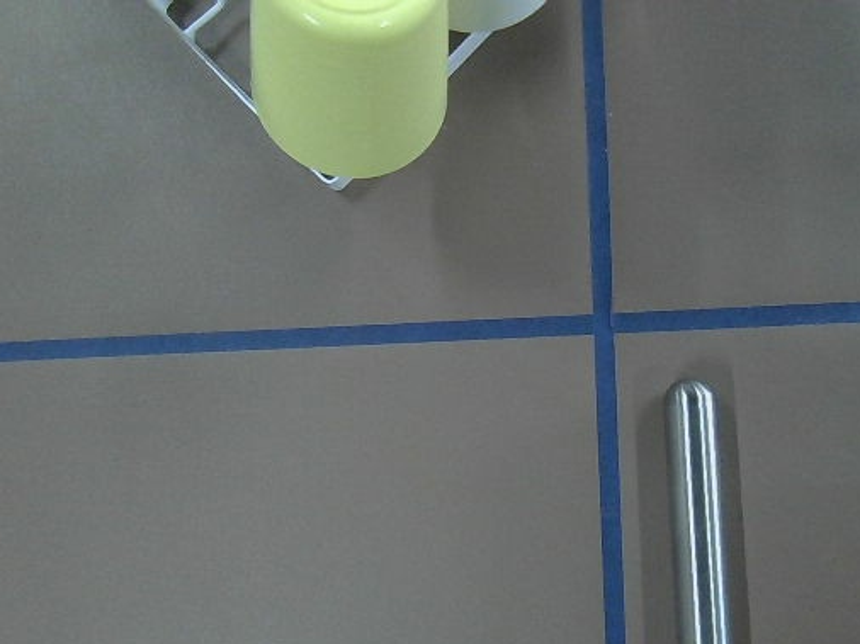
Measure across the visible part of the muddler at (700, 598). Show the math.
Actual span: about 2.5 cm
Edge pixels: (676, 599), (730, 597)
Span in the image = sqrt((730 - 676)^2 + (599 - 597)^2) = 54 px
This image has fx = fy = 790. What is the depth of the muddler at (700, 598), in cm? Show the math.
Distance = focal length * actual span / span in the image = 790 * 2.5 / 54 = 36.6 cm
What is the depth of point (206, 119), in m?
0.396
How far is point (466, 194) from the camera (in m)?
0.388
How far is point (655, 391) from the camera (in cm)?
38.2
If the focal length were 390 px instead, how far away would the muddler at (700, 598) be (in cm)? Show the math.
Distance = focal length * actual span / span in the image = 390 * 2.5 / 54 = 18.1 cm
